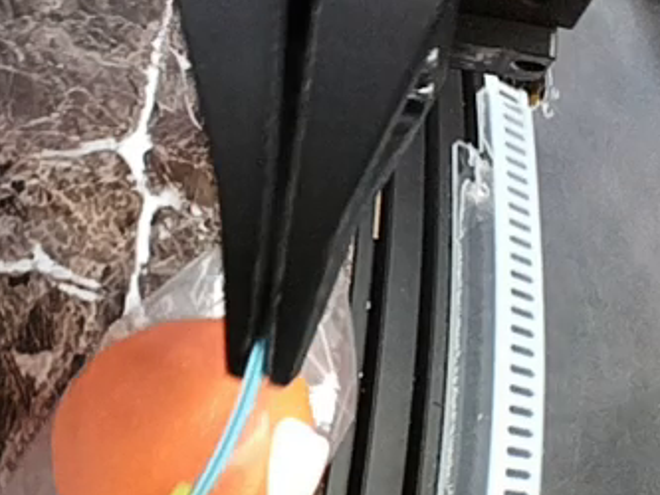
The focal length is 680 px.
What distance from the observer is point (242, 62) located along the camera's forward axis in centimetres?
10.2

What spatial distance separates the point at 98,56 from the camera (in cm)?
28.9

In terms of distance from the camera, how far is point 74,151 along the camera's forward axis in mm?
267

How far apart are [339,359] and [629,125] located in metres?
0.350

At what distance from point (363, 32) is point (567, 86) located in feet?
1.406

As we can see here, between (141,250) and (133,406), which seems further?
(141,250)

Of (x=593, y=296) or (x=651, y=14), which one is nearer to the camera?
(x=593, y=296)

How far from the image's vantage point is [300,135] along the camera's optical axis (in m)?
0.104

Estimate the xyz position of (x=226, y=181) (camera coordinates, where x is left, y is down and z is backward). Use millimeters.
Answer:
(17, -11, -109)

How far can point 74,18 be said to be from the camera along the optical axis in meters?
0.290

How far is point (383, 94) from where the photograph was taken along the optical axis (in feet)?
0.328

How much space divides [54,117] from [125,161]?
1.43 inches

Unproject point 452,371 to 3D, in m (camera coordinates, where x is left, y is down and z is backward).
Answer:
(-0.060, 0.060, -0.324)

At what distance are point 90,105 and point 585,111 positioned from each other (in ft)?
1.182

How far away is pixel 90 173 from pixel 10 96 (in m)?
0.049

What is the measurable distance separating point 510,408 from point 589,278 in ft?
0.386

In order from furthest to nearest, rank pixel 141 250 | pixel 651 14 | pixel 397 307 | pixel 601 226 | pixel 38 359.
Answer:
pixel 651 14
pixel 601 226
pixel 397 307
pixel 141 250
pixel 38 359

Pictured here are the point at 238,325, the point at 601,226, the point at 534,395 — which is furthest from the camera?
the point at 601,226

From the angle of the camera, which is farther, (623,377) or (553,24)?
(623,377)

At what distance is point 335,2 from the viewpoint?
0.097 meters

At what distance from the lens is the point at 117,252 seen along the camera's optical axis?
261 millimetres

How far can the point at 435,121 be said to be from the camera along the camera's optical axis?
392 mm

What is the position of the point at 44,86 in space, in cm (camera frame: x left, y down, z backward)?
(12.3, -7.0, -27.0)
